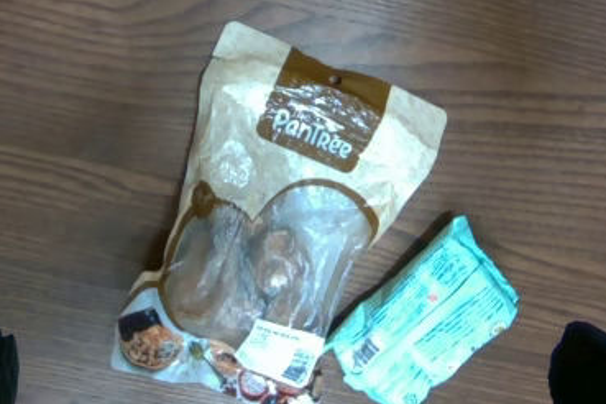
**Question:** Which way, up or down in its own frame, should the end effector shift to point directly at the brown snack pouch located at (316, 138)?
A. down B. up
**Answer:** A.

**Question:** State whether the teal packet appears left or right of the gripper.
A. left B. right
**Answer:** B.

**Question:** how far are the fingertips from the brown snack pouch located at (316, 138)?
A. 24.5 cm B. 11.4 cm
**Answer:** A.

